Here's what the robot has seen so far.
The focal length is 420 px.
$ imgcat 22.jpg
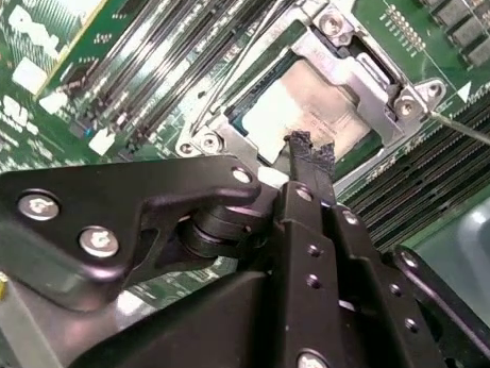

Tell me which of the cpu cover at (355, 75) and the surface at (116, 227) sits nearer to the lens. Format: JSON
{"answer": "surface at (116, 227)"}
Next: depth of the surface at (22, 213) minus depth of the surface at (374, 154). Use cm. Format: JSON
{"answer_cm": -11.3}
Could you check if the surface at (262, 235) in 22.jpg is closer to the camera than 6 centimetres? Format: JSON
{"answer": false}
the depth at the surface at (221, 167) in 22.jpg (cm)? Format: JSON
{"answer_cm": 11.3}
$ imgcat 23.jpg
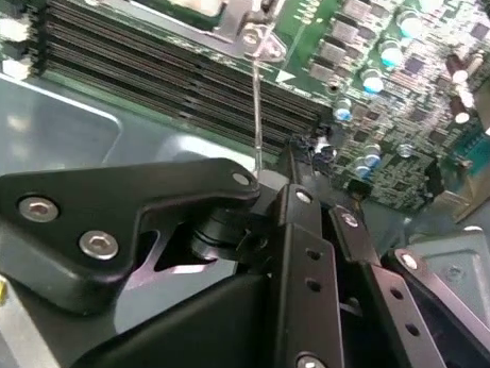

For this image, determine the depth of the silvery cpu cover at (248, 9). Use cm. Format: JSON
{"answer_cm": 17.3}
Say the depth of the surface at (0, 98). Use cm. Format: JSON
{"answer_cm": 20.6}
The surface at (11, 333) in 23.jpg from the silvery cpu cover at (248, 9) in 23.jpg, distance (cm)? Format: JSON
{"answer_cm": 14.5}
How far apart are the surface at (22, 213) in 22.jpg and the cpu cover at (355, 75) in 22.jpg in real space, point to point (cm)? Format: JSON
{"answer_cm": 12.5}
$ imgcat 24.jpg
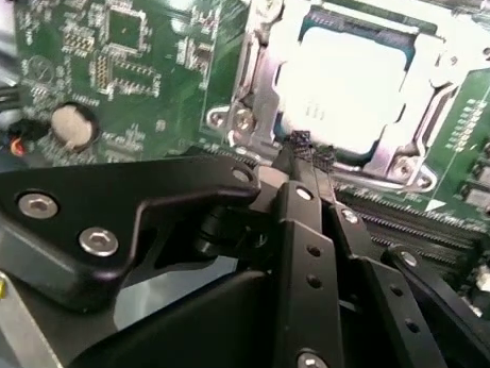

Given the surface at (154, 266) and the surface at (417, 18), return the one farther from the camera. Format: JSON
{"answer": "surface at (417, 18)"}
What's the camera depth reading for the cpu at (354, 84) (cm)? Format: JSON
{"answer_cm": 15.8}
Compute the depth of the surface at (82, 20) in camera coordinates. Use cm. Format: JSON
{"answer_cm": 18.1}
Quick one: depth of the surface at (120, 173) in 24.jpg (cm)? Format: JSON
{"answer_cm": 9.2}
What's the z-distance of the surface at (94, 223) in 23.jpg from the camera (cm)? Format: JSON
{"answer_cm": 7.6}
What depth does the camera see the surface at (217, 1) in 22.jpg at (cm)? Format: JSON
{"answer_cm": 15.8}
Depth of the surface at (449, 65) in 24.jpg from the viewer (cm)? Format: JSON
{"answer_cm": 14.9}
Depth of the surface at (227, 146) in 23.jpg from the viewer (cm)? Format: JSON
{"answer_cm": 23.2}
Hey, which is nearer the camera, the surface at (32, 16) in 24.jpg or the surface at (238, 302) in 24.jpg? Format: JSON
{"answer": "surface at (238, 302) in 24.jpg"}
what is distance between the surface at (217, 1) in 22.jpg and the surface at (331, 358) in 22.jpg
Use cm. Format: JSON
{"answer_cm": 13.5}
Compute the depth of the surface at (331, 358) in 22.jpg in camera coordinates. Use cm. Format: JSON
{"answer_cm": 6.4}
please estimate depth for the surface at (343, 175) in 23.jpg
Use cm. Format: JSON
{"answer_cm": 23.6}
